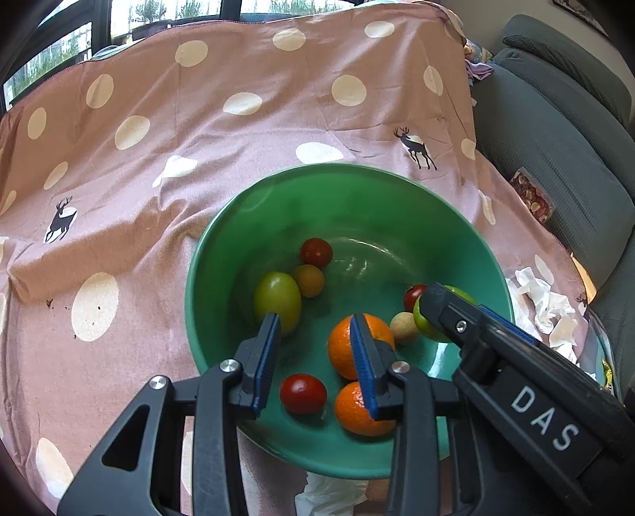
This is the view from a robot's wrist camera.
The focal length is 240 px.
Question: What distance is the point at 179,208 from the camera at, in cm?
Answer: The point at 179,208 sits about 18.8 centimeters away.

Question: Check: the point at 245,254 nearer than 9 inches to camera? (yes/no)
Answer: yes

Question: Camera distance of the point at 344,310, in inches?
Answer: The depth is 7.5 inches.

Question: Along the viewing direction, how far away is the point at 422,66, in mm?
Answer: That's 338 millimeters.

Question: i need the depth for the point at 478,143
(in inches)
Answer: 17.4 inches.

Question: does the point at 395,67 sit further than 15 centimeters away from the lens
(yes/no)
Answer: yes

